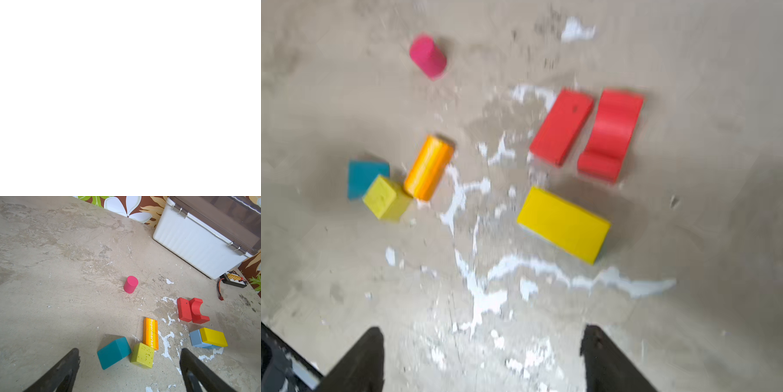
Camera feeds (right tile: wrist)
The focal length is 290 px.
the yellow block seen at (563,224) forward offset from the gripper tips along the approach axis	10.3 cm.
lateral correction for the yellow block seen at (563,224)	Right.
